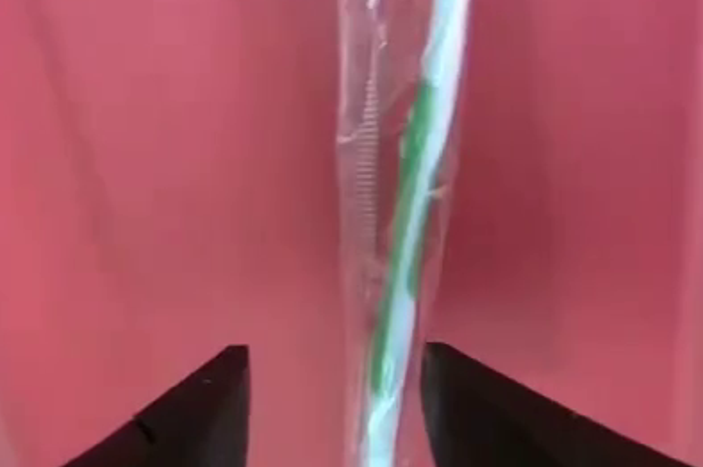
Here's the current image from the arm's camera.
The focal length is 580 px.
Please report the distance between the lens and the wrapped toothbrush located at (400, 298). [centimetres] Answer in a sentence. The distance from the camera to the wrapped toothbrush located at (400, 298) comes out to 12.0 cm.
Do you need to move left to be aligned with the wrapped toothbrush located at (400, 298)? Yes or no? no
